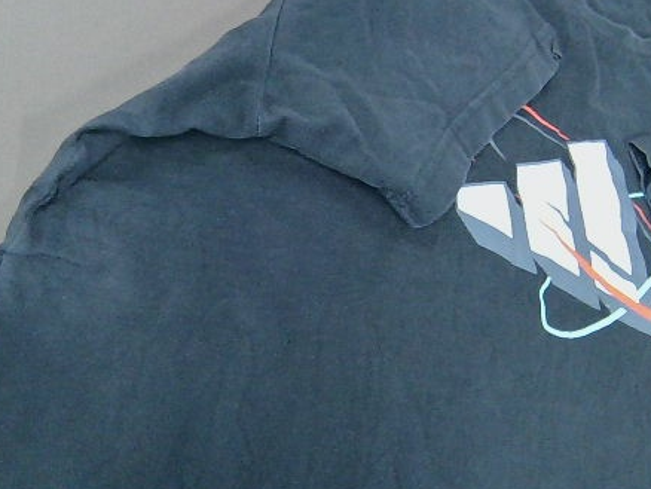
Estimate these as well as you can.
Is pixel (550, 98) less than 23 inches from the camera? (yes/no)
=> Yes.
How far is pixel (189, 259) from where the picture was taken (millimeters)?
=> The camera is 296 millimeters from pixel (189, 259).
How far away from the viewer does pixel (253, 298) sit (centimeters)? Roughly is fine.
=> 31 centimeters from the camera.
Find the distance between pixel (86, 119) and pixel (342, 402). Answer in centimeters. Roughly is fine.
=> It comes to 17 centimeters.
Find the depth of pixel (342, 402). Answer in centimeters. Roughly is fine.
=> Around 32 centimeters.
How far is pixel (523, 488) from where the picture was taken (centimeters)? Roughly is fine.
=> Roughly 35 centimeters.
